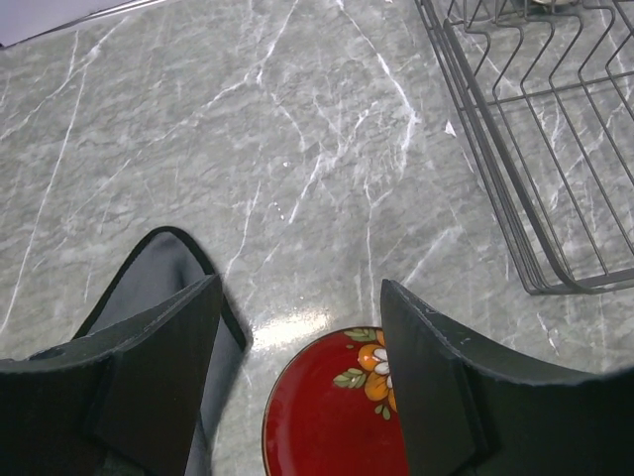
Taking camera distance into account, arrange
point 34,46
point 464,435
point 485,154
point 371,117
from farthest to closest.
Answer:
point 34,46, point 371,117, point 485,154, point 464,435

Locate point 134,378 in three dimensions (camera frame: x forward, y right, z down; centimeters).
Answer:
(8.0, -3.8, 2.9)

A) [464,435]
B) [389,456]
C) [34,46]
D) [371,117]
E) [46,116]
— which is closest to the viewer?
[464,435]

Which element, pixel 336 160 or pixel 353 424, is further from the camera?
pixel 336 160

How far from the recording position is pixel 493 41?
1.454 ft

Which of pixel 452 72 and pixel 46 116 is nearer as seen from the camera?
pixel 452 72

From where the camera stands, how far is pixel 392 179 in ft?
1.31

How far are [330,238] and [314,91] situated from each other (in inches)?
6.91

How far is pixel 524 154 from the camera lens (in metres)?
0.40

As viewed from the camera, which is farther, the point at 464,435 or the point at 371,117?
the point at 371,117

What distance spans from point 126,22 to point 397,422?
554 mm

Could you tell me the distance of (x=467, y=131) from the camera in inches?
16.00

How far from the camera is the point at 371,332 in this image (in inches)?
12.35

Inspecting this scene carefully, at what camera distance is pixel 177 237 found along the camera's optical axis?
0.39 meters

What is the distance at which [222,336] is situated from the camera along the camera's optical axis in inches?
13.33

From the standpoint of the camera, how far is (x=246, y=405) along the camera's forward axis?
0.34 meters

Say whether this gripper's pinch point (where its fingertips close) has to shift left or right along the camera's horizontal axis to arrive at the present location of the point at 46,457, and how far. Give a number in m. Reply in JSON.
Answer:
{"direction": "left", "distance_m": 0.036}

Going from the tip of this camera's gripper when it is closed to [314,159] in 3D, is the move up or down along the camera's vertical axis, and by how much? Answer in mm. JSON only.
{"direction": "up", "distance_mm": 104}

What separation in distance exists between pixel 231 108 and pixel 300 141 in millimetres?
92

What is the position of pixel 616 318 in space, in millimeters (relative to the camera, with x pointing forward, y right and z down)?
(344, 270, 70)

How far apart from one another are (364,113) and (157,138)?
0.23 meters

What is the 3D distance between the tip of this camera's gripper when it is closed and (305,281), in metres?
0.23

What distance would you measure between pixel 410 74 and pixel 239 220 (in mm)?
253

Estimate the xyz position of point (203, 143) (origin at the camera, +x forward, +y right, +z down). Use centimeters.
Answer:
(42.8, -12.4, -10.7)

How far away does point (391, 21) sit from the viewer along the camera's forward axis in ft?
1.51

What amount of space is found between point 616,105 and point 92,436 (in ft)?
1.72

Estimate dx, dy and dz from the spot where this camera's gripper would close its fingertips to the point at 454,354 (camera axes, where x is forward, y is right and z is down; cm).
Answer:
(-7.2, 3.4, 0.5)
